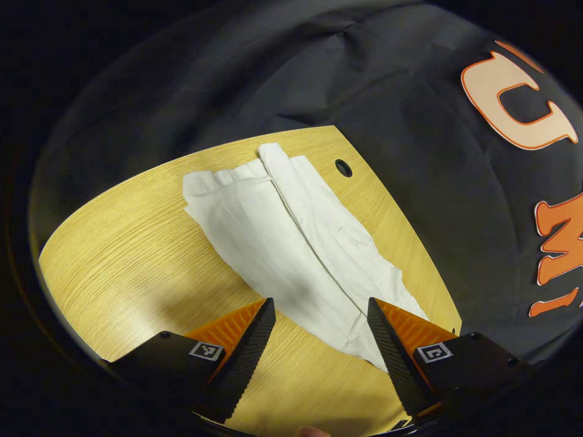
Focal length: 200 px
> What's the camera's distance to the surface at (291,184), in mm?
285 millimetres.
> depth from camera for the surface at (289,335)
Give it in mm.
About 190 millimetres from the camera.
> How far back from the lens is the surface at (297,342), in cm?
Depth: 18.9 centimetres.
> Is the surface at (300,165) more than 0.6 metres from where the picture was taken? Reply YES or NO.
NO
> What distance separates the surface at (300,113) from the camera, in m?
Looks like 0.440 metres.
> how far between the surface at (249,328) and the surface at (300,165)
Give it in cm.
Roughly 31.5 centimetres in a straight line.
